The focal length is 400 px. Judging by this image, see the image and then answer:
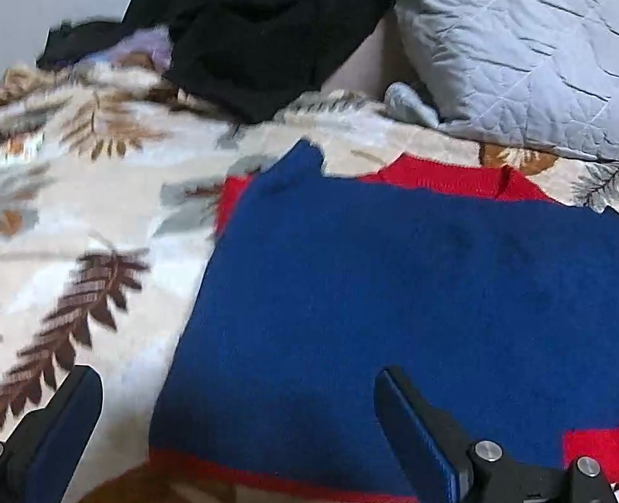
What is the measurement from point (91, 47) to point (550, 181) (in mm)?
782

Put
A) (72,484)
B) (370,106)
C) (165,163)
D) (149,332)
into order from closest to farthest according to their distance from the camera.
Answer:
(72,484) < (149,332) < (165,163) < (370,106)

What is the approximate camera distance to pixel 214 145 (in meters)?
0.408

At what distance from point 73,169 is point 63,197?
0.051 m

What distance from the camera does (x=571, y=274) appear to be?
237mm

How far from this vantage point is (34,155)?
37.2cm

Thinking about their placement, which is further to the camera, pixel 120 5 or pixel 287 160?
pixel 120 5

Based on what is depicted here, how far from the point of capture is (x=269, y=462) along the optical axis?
154mm

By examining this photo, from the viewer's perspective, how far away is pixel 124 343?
0.214 m

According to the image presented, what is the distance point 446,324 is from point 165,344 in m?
0.161

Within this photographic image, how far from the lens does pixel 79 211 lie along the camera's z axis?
1.015ft

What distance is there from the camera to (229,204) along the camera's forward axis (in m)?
0.282

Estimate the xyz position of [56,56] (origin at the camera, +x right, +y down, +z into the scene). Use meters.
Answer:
(-0.493, -0.412, 0.609)

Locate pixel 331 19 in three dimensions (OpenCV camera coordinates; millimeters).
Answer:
(41, -303, 455)

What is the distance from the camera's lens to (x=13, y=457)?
0.057 meters

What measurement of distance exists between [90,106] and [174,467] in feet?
1.543

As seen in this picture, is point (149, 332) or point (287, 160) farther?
point (287, 160)
